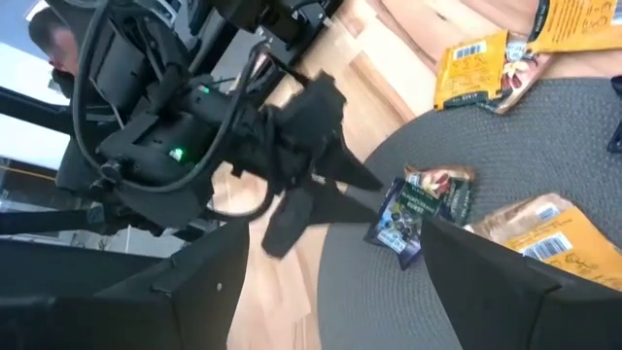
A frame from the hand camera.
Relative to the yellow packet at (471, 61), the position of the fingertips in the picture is lower.
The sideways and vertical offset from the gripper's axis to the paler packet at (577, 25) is 20.5 centimeters to the right and 8.1 centimeters up.
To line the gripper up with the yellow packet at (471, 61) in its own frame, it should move 15.2 centimeters to the right and 5.4 centimeters up.
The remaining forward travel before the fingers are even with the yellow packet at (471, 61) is 23.6 centimeters.
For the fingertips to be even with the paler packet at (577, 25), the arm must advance 18.1 centimeters.
